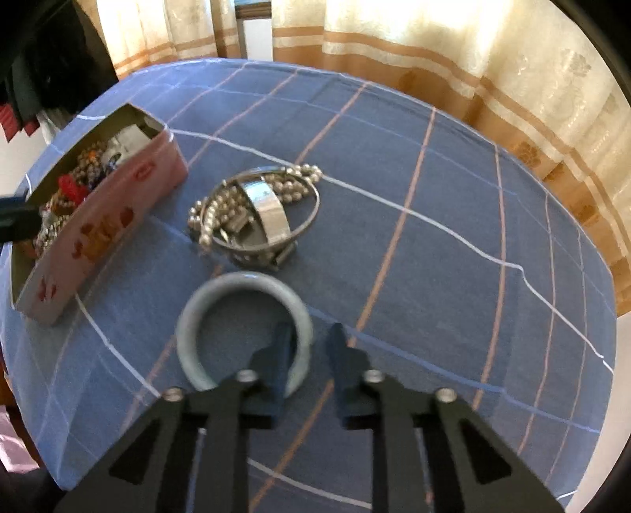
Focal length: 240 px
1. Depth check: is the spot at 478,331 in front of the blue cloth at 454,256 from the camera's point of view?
Yes.
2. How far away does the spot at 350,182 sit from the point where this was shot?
168 millimetres.
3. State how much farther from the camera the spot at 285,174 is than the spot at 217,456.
115 millimetres.
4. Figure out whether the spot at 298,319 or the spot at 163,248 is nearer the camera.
The spot at 298,319.
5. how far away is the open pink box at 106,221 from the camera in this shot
129 millimetres.
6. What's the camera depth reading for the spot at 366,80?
237 millimetres.
